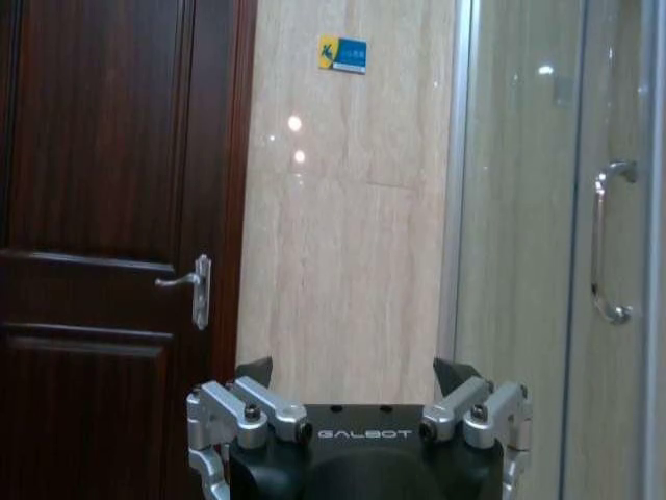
How far is the shower door handle at [598, 240] from where the picture was taken, in metres? Answer in a sentence. Answer: The estimated depth of the shower door handle at [598, 240] from the camera is 0.437 meters.
Report the depth value at the spot at pixel [507, 28]. (Unit: metres) Answer in a sentence. Answer: The distance between the lens and the spot at pixel [507, 28] is 0.833 meters.
Report the depth value at the spot at pixel [361, 74]. (Unit: metres) Answer in a sentence. Answer: From where the picture was taken, the spot at pixel [361, 74] is about 0.844 meters away.
distance the spot at pixel [461, 307] and the shower door handle at [598, 240]
(Unit: metres) Answer in a sentence. Answer: Measured point to point, the spot at pixel [461, 307] and the shower door handle at [598, 240] are 0.404 meters apart.
